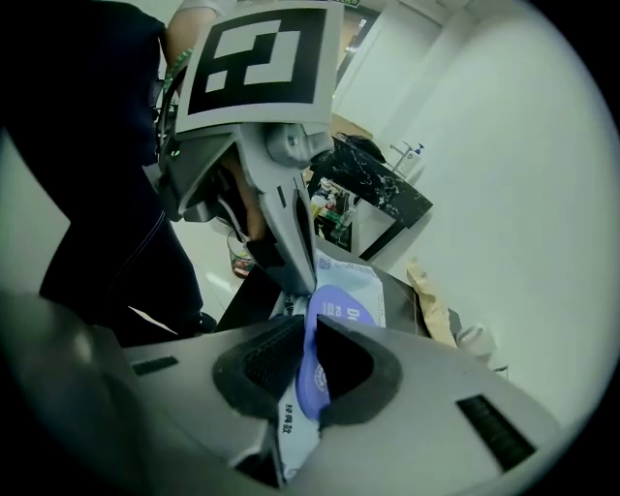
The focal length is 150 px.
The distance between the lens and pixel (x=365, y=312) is 12.8 cm.
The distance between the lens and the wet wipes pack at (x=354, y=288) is 14.5 cm.
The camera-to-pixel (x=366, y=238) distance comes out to 93.9 cm.
